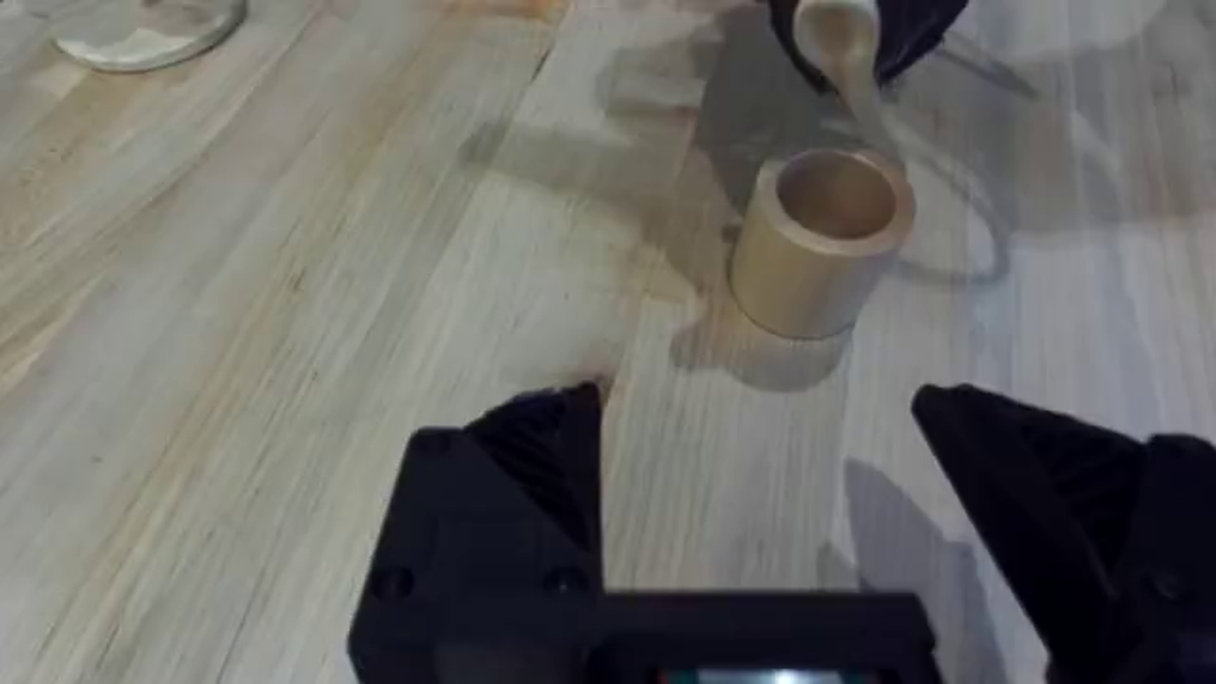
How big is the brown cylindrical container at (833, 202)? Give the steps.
Physical size ≈ 7.6 cm
Edges: (792, 336), (850, 151)
Apparent size = sqrt((850 - 792)^2 + (336 - 151)^2) = 194 px
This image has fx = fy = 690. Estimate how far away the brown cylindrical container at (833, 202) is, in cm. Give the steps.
Depth = focal length * physical size / apparent size = 690 * 7.6 / 194 = 27.0 cm
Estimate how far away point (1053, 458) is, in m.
0.163
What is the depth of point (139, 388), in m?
0.276
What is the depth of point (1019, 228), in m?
0.324
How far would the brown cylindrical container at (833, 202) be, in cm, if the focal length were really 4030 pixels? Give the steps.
Depth = focal length * physical size / apparent size = 4030 * 7.6 / 194 = 157.9 cm
